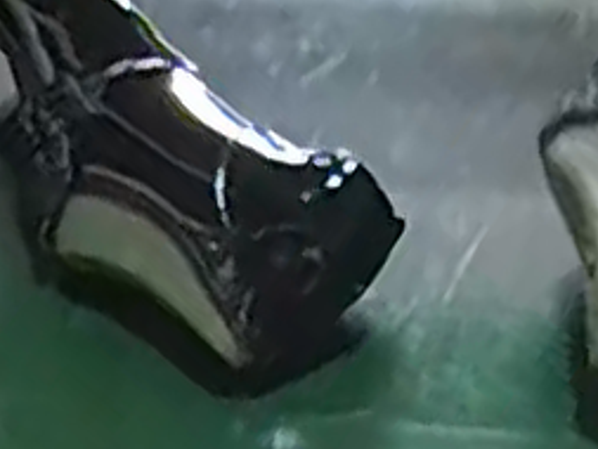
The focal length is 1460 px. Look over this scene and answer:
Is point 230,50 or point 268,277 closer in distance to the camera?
point 268,277

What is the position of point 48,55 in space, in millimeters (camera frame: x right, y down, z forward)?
(-109, -73, 631)

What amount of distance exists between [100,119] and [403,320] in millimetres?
153

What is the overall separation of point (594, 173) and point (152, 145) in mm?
176

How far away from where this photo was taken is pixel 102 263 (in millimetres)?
609

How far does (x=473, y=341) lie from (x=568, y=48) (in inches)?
7.26

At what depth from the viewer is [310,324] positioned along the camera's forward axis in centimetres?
58.9

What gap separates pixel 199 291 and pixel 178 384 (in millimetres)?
44

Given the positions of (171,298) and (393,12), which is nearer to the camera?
(171,298)

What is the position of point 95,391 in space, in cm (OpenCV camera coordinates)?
(-8.5, 6.9, 60.0)

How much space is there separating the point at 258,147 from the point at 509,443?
0.153 meters

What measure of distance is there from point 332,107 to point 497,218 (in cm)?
10.8

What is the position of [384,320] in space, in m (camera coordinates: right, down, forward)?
(0.036, 0.041, 0.621)

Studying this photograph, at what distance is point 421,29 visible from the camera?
0.749 meters

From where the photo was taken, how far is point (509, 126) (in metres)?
0.696

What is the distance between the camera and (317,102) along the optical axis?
720mm

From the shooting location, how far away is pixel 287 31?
2.481 feet

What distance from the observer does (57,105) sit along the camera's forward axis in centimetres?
62.0

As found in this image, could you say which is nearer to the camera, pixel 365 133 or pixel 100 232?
pixel 100 232

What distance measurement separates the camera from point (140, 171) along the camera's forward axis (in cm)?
59.7

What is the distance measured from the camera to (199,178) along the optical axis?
584 millimetres
